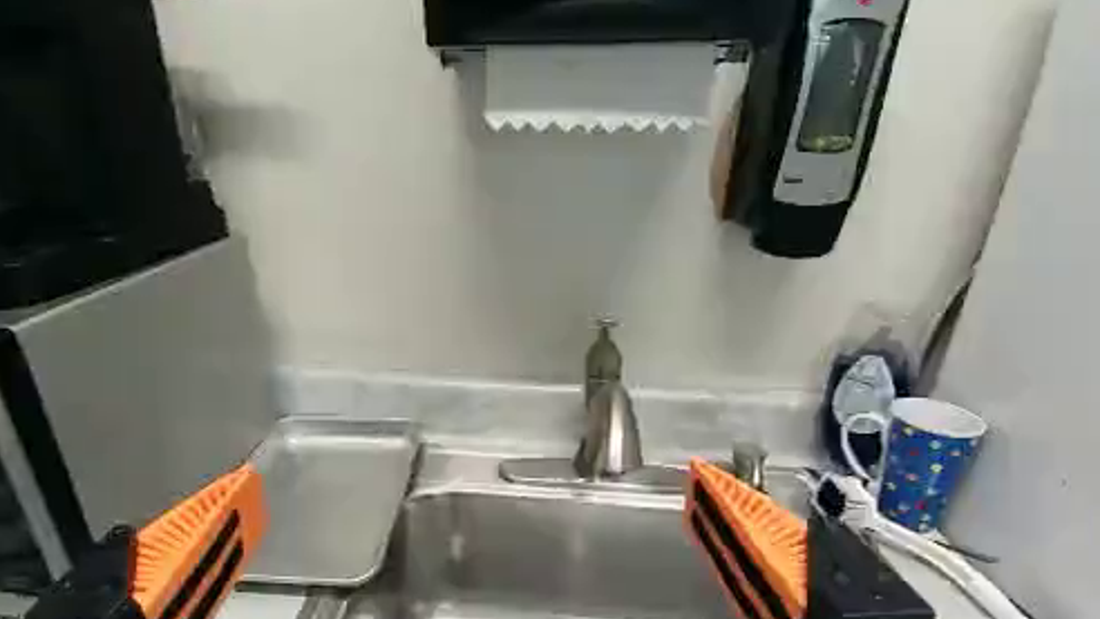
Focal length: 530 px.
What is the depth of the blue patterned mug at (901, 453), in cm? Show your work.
Physical size ≈ 13.5 cm
Edges: (878, 502), (929, 397)
Size in the image = √((929 - 878)² + (502 - 397)²) = 117 px
Depth = focal length × physical size / size in the image = 530 × 13.5 / 117 = 61.2 cm
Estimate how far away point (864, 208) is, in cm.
63.9
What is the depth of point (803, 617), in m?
0.115
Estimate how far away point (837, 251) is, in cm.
66.5
